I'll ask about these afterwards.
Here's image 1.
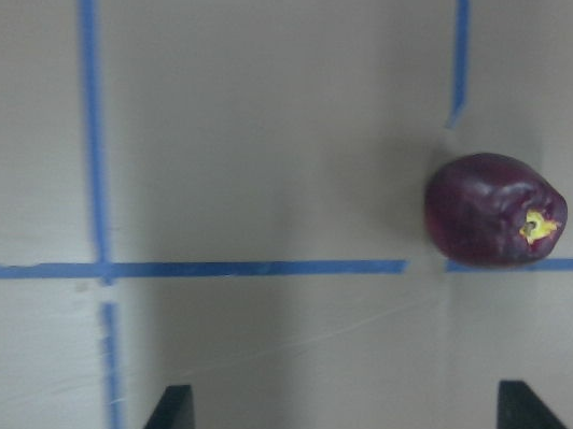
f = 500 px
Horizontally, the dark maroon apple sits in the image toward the right.
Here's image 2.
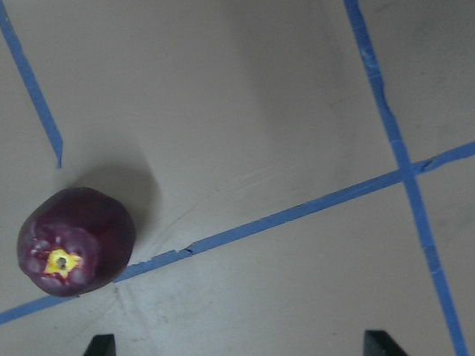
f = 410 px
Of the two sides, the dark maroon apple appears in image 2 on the left.
